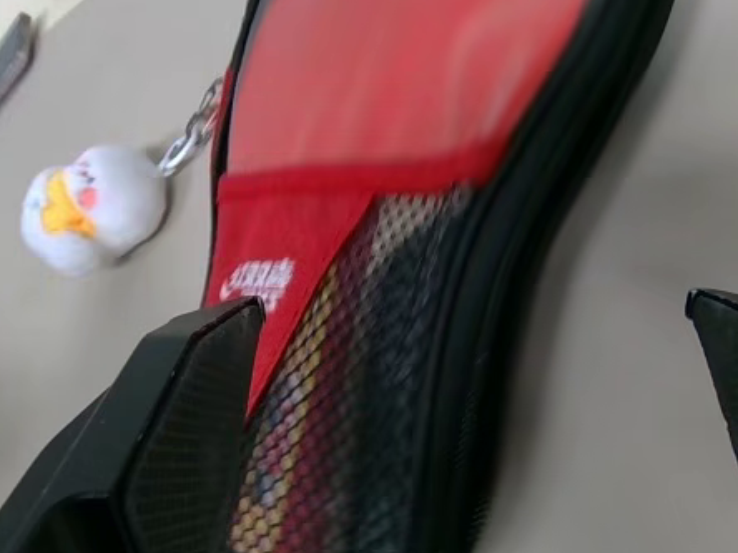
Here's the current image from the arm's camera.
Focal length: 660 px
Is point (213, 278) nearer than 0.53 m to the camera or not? Yes
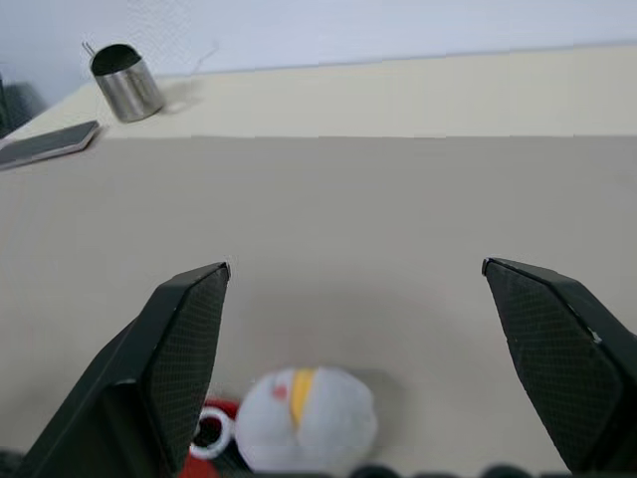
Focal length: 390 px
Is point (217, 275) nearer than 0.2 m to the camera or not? Yes
